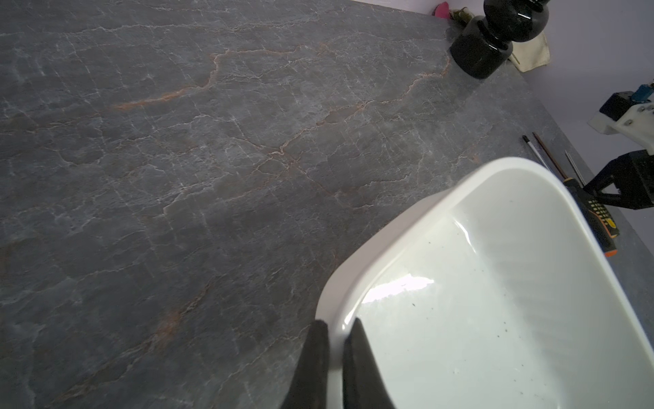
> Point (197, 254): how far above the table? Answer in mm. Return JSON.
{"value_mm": 0}
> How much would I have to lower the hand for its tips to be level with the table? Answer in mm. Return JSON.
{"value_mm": 85}
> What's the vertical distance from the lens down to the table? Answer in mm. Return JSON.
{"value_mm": 186}
